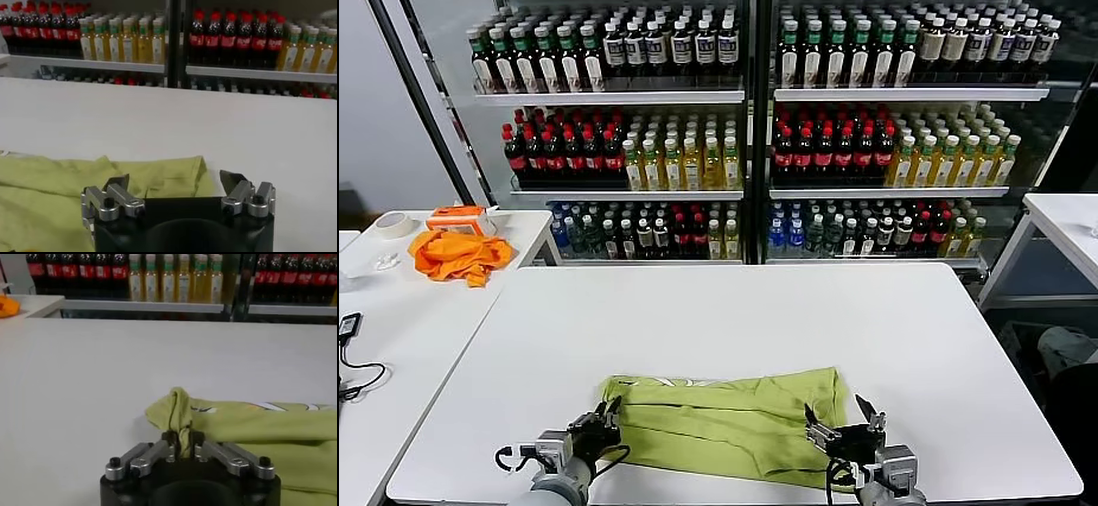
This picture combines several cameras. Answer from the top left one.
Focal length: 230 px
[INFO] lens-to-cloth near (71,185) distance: 12in.
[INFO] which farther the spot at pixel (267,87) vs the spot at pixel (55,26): The spot at pixel (267,87).
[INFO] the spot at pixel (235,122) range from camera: 19in.
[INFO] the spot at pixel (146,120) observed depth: 19in.
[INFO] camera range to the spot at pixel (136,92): 24in.
